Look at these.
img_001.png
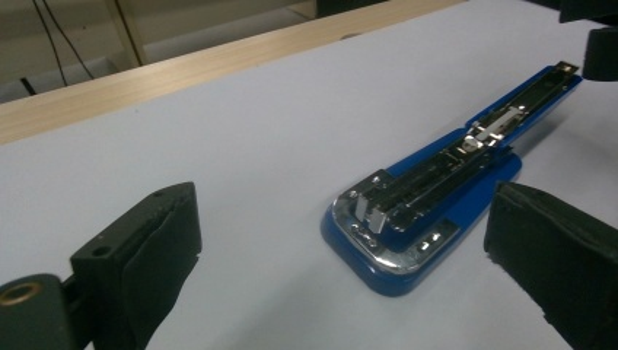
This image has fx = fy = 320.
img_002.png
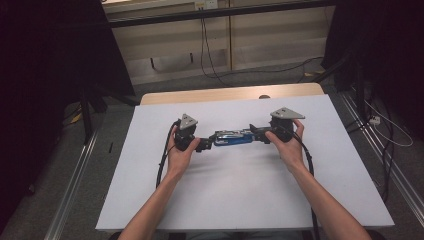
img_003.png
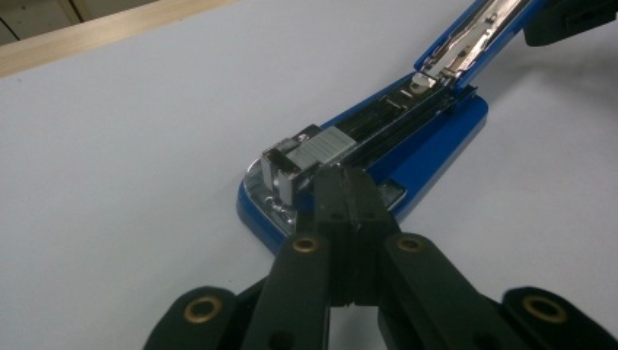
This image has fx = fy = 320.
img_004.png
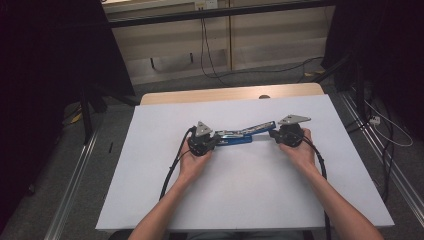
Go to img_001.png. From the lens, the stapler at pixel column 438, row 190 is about 15.7 centimetres away.
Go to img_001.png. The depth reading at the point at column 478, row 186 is 18.1 centimetres.
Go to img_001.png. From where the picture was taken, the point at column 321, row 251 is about 16.1 centimetres away.
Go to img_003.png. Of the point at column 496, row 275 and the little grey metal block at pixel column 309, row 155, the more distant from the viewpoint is the point at column 496, row 275.
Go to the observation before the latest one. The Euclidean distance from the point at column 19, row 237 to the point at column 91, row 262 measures 3.5 centimetres.
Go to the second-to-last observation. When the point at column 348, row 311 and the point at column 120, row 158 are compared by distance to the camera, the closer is the point at column 348, row 311.
